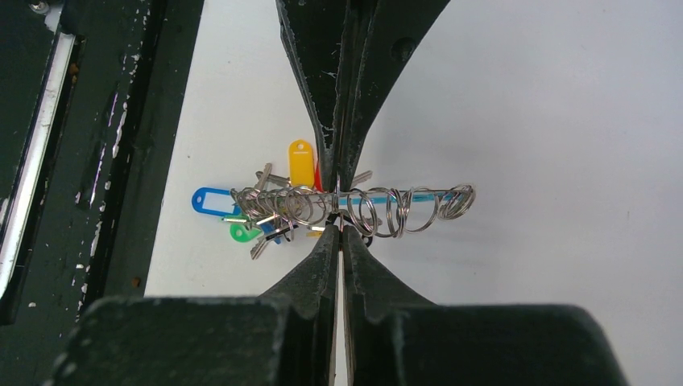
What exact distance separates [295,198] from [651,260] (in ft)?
1.586

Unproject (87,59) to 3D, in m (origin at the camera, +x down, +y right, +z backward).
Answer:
(-0.111, -0.214, -0.284)

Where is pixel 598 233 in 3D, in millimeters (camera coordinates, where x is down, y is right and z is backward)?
(48, 304, -410)

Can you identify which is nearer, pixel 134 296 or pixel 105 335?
pixel 105 335

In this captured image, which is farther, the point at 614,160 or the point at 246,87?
the point at 614,160

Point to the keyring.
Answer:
(403, 207)

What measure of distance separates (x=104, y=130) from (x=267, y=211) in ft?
0.608

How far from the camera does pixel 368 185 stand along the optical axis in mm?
341

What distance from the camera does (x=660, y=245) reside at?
17.05 inches

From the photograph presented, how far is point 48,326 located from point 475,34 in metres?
0.488

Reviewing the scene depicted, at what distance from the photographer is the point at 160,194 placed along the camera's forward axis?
295 millimetres

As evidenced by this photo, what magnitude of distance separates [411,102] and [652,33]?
396 mm

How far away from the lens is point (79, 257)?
267 mm

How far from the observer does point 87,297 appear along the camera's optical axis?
0.267 meters

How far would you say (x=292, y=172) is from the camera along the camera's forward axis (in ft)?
1.041

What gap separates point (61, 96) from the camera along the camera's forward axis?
0.276 meters

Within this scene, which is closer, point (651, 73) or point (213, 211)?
point (213, 211)

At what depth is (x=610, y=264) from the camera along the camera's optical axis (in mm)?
409
